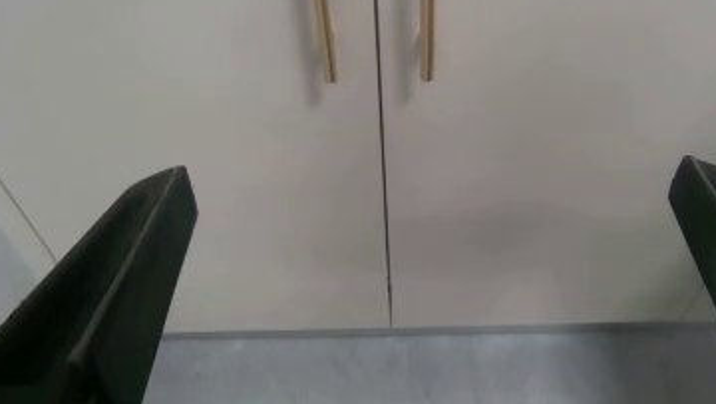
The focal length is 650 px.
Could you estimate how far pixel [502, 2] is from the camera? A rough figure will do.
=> About 49 cm from the camera.
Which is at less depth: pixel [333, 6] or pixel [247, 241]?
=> Pixel [333, 6], I think.
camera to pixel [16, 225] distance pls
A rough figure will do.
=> Estimated at 71 cm.
